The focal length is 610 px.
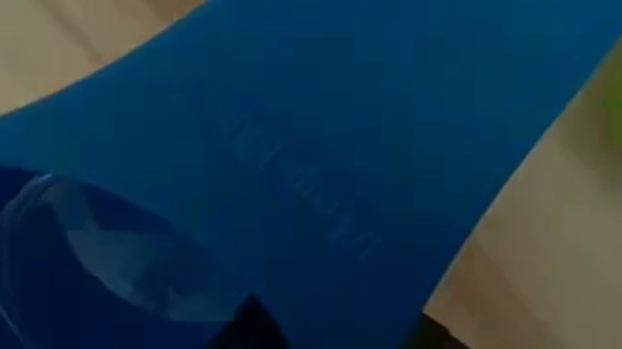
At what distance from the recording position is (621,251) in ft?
0.580

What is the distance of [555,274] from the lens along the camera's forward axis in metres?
0.179

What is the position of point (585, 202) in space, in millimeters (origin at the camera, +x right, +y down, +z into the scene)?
(76, 8, 176)

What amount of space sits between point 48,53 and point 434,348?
0.156m

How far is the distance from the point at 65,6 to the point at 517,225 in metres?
0.148

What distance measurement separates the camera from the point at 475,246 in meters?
0.180

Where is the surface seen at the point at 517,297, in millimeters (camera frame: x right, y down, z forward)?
(59, 35, 180)

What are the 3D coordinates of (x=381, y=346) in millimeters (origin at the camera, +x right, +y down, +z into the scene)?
(8, 20, 73)

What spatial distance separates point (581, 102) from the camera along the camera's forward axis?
0.173 m

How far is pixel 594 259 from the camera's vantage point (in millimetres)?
178

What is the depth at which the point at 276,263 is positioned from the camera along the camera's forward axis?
8.3 cm

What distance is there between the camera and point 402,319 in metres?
0.079

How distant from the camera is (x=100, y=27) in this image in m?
0.180

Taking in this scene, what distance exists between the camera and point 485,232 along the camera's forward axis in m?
0.179
